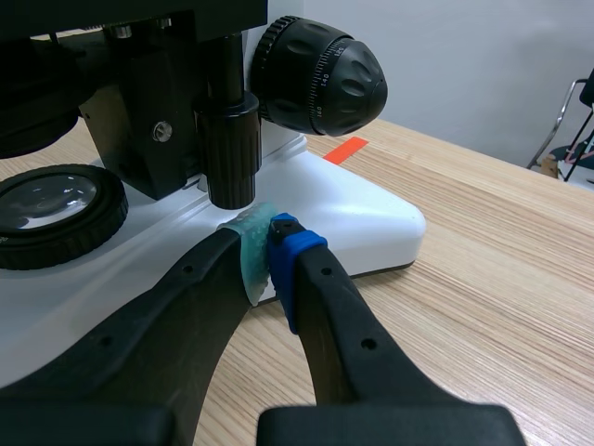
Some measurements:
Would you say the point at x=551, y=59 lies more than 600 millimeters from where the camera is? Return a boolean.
True
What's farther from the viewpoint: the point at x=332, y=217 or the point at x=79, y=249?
The point at x=332, y=217
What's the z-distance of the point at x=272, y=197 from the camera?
220 millimeters
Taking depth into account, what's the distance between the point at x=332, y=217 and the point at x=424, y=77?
1107 millimeters
